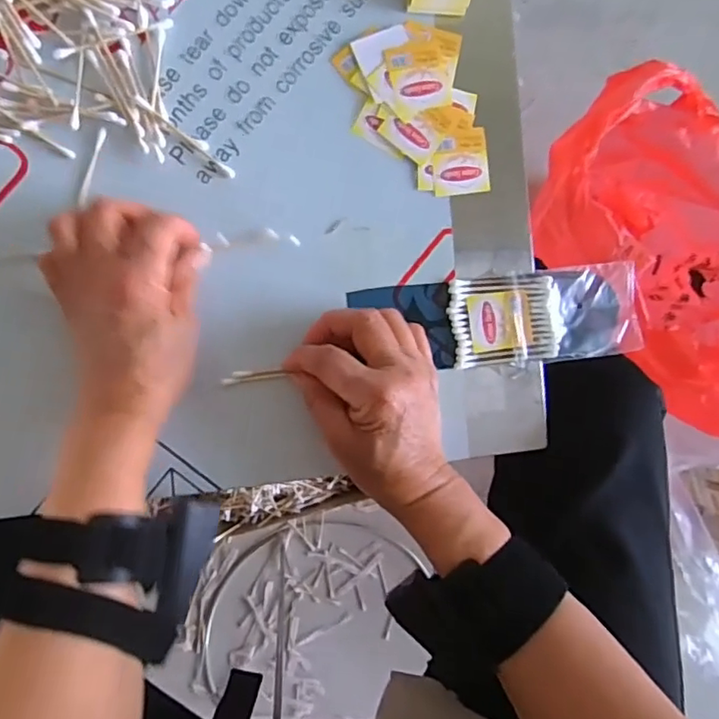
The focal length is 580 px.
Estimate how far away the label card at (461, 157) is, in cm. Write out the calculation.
Edges: (467, 129), (467, 195)
Physical span ≈ 4.5 cm
Span in the image = 195 - 129 = 66 px
Depth = focal length * physical span / span in the image = 580 * 4.5 / 66 = 39.5 cm
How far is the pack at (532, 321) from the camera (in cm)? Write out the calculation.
Edges: (451, 326), (634, 306)
Physical span ≈ 13.0 cm
Span in the image = sqrt((634 - 451)^2 + (326 - 306)^2) = 184 px
Depth = focal length * physical span / span in the image = 580 * 13.0 / 184 = 41.0 cm
